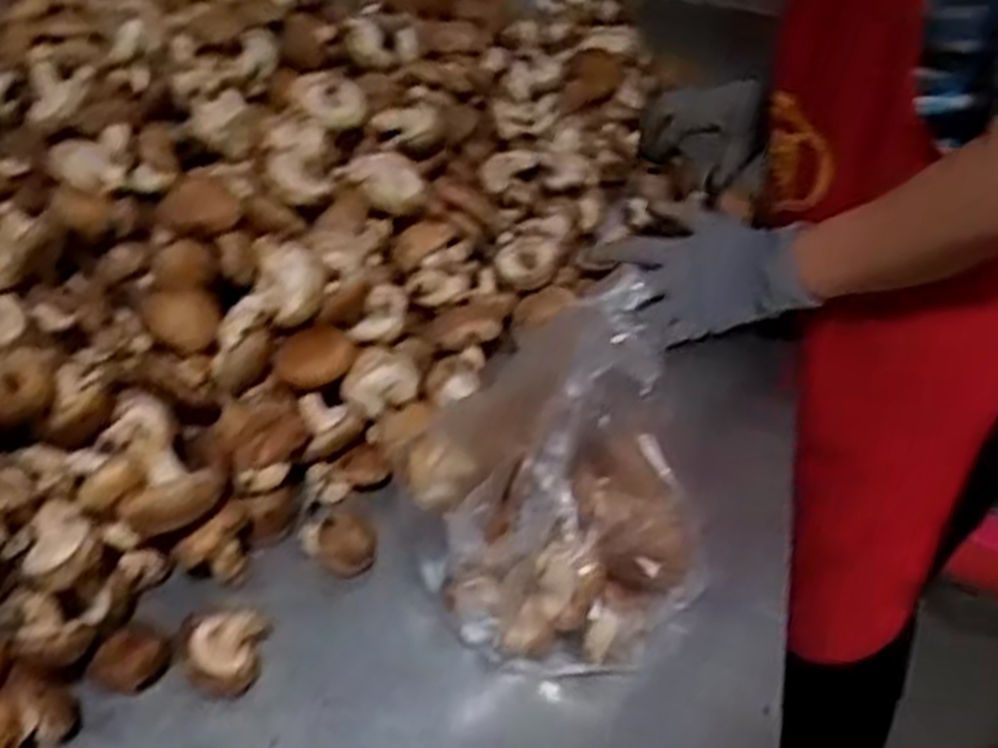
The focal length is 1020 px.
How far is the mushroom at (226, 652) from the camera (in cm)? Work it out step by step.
Edges: (226, 610), (226, 697)
Real span ≈ 4.9 cm
Span in the image = 697 - 610 = 87 px
Distance = focal length * real span / span in the image = 1020 * 4.9 / 87 = 57.4 cm
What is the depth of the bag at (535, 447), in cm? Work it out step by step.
Edges: (548, 320), (619, 670)
Real span ≈ 19.8 cm
Span in the image = sqrt((619 - 548)^2 + (670 - 320)^2) = 357 px
Distance = focal length * real span / span in the image = 1020 * 19.8 / 357 = 56.6 cm
